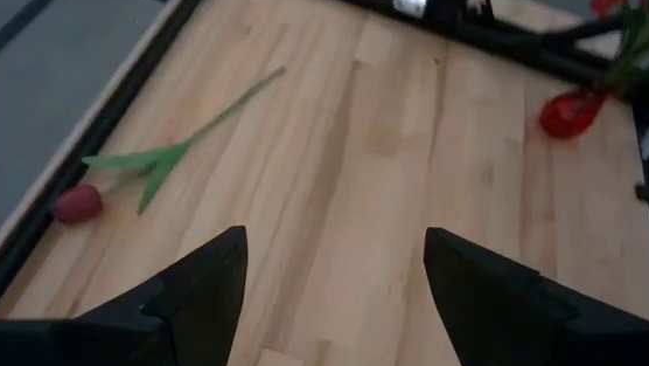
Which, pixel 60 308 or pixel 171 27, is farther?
pixel 171 27

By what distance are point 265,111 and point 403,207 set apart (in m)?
0.218

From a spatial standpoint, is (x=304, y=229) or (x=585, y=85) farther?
(x=585, y=85)

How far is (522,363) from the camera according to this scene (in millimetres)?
69

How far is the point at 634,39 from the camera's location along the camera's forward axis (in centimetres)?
41.3

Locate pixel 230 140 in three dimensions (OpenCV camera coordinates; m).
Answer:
(-0.118, -0.053, 0.469)

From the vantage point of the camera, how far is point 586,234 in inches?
20.49

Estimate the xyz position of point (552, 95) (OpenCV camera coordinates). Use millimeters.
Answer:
(375, -144, 633)

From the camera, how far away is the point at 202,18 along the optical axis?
21.75 inches

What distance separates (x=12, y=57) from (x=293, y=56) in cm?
143.9

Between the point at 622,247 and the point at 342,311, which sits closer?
the point at 342,311

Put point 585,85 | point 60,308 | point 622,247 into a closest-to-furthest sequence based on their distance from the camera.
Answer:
point 60,308, point 622,247, point 585,85

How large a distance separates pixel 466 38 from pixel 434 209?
333 mm

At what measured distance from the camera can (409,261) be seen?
0.448 m

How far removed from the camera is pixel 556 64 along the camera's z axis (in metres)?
0.646

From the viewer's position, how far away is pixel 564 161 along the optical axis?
57.2cm

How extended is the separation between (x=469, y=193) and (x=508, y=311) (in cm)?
46.6

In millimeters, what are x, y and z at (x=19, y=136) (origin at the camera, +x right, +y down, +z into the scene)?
(-1054, -161, 1245)

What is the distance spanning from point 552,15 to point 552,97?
209 millimetres

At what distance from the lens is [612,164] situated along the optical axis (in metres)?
0.590

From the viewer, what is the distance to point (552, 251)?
496 millimetres

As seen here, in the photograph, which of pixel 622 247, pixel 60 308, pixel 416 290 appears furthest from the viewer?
pixel 622 247

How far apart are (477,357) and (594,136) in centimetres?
66.8
